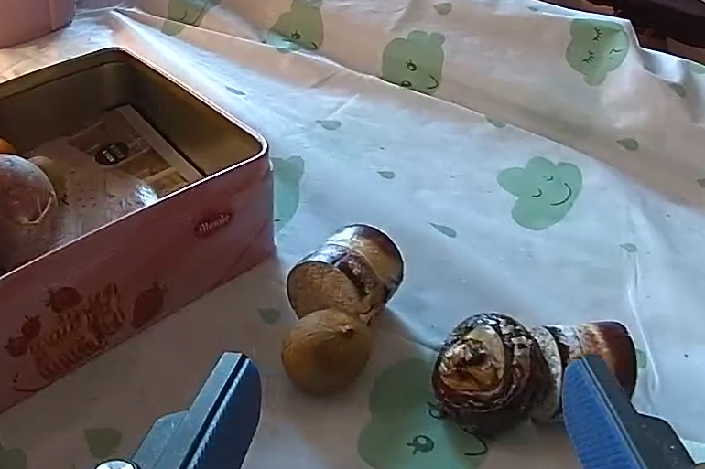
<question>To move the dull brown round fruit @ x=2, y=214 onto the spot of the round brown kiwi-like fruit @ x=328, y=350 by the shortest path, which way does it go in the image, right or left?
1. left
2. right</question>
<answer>2</answer>
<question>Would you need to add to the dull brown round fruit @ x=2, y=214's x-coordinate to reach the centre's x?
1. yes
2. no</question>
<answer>1</answer>
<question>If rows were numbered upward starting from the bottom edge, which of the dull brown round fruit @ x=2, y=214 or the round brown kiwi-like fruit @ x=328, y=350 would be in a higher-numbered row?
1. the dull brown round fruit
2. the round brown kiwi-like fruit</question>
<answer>1</answer>
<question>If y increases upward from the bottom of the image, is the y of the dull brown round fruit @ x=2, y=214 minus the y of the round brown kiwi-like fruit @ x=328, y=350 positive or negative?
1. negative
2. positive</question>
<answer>2</answer>
